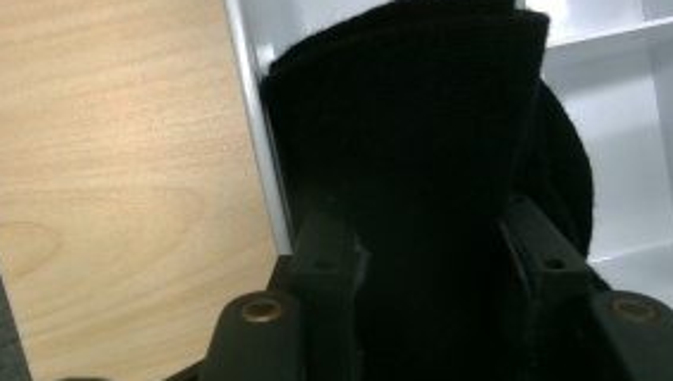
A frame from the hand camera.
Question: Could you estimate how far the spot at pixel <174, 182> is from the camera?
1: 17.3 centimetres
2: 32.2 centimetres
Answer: 1

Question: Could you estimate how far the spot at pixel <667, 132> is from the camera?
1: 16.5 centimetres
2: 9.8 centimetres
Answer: 1

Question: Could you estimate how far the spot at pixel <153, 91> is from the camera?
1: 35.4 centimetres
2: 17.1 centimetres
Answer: 2

